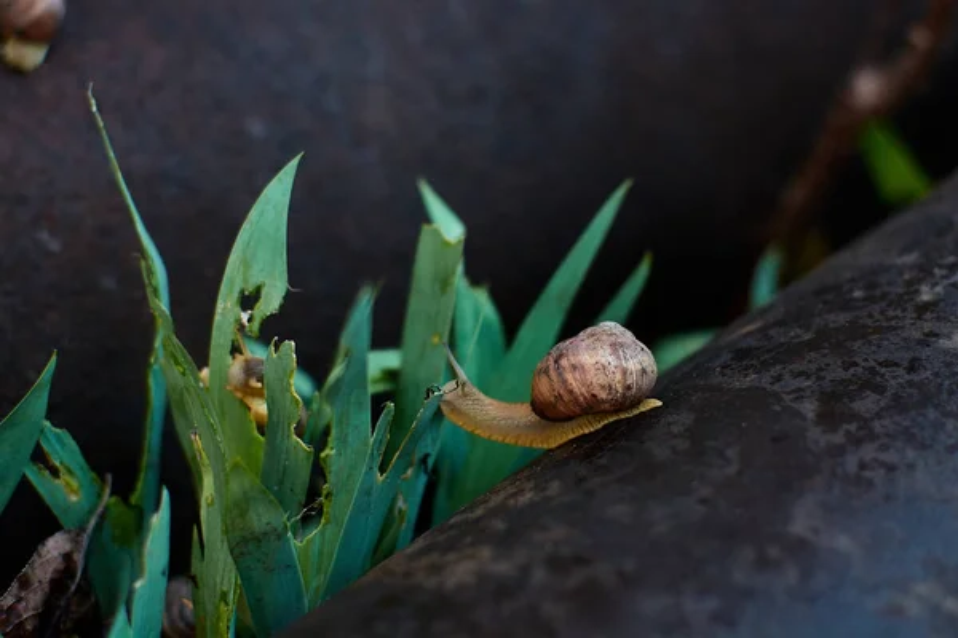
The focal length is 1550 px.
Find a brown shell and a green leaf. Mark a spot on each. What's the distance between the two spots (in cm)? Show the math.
Brown shell: pixel (593, 374), depth ≈ 37.1 cm
Green leaf: pixel (154, 370), depth ≈ 39.8 cm
Difference across the image ≈ 11.0 cm
Depth difference = 39.8 − 37.1 = 2.7 cm
Straight-line distance = √(difference across the image² + depth difference²) = √(11.0² + 2.7²) = 11.3 cm
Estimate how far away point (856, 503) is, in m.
0.317
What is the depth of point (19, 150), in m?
0.421
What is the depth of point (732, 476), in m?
0.325
